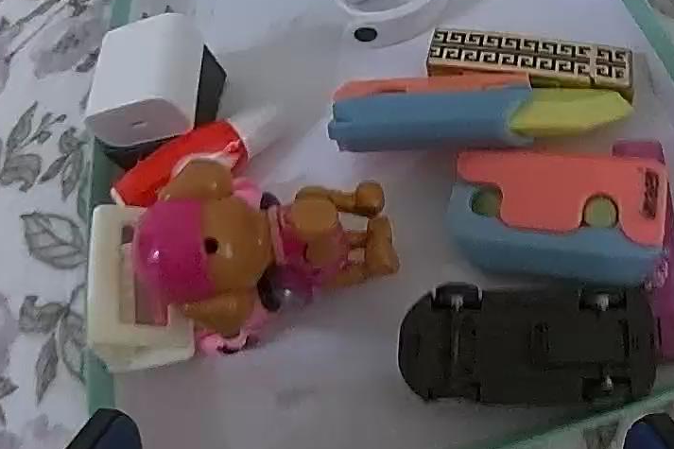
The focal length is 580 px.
### Does the black toy car surpass 3 inches in width?
A. No
B. Yes
A

